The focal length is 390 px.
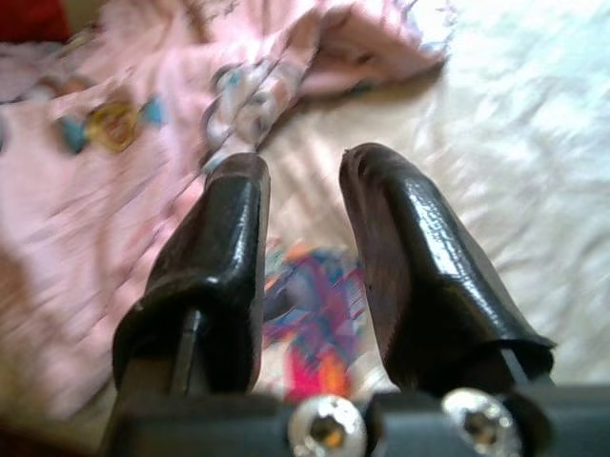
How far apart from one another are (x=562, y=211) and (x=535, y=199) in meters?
0.034

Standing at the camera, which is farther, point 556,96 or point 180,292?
point 556,96

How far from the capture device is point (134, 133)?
48.4 cm

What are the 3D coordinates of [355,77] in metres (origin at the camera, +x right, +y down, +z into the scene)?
(0.078, -0.230, 0.594)

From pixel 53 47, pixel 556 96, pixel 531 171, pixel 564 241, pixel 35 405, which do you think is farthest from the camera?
pixel 53 47

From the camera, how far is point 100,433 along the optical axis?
38.9cm

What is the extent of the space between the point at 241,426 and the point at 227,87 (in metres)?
0.535

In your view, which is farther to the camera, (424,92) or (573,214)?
(424,92)

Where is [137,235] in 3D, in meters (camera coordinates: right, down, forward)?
(-0.192, 0.012, 0.440)

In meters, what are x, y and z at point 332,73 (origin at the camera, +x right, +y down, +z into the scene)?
(0.042, -0.234, 0.589)

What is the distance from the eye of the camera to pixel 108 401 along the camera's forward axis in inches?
15.04

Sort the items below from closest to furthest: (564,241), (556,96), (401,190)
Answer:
(401,190)
(564,241)
(556,96)

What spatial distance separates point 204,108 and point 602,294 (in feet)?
1.731

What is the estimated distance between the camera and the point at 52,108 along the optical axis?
51.1 centimetres

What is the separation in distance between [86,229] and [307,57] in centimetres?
37.7

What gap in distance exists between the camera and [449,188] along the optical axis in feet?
1.645

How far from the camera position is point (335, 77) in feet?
1.931

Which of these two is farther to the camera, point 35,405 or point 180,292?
point 35,405

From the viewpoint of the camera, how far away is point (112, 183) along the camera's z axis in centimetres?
47.0

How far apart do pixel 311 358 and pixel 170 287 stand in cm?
32.3

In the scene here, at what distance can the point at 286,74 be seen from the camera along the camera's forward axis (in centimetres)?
54.4

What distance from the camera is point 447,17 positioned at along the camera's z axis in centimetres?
70.4
